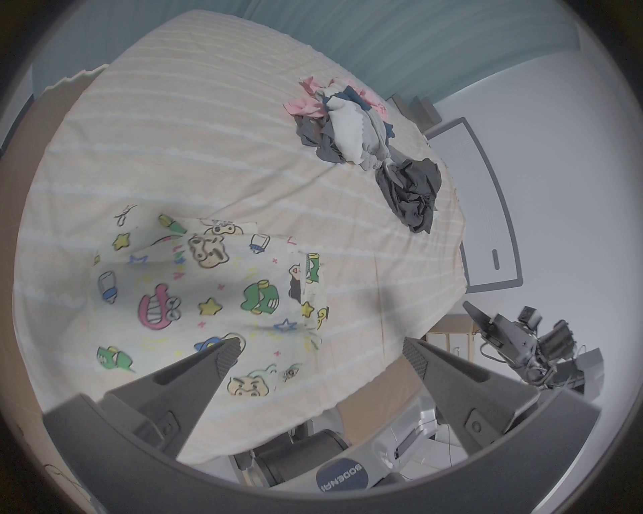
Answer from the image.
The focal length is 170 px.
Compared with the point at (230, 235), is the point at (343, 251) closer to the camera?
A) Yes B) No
B
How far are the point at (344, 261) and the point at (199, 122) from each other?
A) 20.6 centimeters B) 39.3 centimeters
B
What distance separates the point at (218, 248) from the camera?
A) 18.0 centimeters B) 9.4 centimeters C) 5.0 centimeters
A
